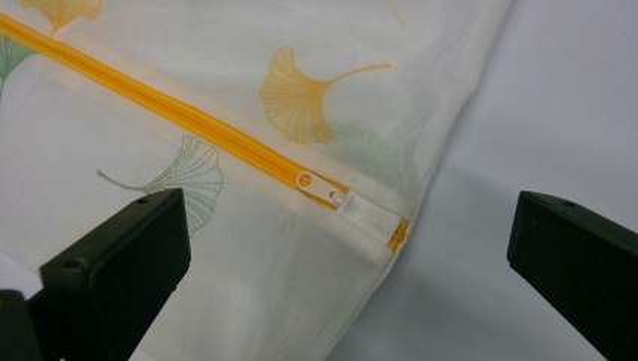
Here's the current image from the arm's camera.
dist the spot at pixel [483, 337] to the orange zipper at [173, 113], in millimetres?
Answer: 171 mm
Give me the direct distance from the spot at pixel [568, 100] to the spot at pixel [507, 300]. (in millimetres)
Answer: 91 mm
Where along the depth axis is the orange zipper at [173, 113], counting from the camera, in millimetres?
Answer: 164 mm
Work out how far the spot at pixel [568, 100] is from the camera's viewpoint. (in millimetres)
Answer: 143 mm
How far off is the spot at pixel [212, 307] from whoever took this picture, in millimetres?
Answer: 140 mm
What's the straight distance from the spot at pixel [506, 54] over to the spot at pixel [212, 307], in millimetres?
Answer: 174 mm
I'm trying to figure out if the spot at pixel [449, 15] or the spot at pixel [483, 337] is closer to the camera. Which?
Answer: The spot at pixel [483, 337]
